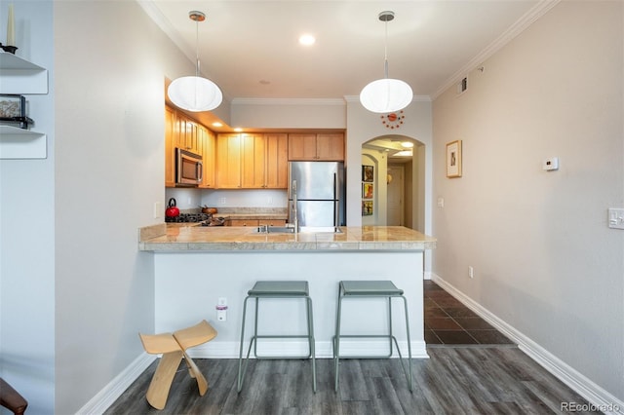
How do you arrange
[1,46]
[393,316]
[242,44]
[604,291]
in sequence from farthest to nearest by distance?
[242,44], [393,316], [604,291], [1,46]

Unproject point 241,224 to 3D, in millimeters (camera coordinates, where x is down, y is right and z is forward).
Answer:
(268, -1111, 4906)

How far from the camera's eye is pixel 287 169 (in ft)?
16.1

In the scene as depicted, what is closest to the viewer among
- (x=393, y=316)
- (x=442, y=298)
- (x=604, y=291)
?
(x=604, y=291)

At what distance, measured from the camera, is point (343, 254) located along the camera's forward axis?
2338 millimetres

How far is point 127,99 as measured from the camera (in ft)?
6.59

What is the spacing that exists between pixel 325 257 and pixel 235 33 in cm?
206

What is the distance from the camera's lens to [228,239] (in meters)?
2.25

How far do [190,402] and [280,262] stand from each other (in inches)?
39.9

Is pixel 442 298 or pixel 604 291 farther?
pixel 442 298

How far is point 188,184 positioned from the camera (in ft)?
12.4

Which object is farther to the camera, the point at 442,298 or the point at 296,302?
the point at 442,298

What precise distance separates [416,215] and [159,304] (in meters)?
3.86

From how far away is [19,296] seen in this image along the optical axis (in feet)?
4.78

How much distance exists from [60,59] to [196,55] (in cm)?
180

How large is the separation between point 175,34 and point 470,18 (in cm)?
243

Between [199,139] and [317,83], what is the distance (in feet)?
5.74

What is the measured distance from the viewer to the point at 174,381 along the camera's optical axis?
206cm

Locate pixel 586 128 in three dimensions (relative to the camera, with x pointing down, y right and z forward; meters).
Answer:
(-0.49, 1.69, 1.92)

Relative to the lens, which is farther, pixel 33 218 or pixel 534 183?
pixel 534 183

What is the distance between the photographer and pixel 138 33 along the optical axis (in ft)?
7.09

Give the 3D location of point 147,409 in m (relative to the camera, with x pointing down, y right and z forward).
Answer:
(1.16, -0.94, 1.79)

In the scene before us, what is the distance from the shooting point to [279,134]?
495cm
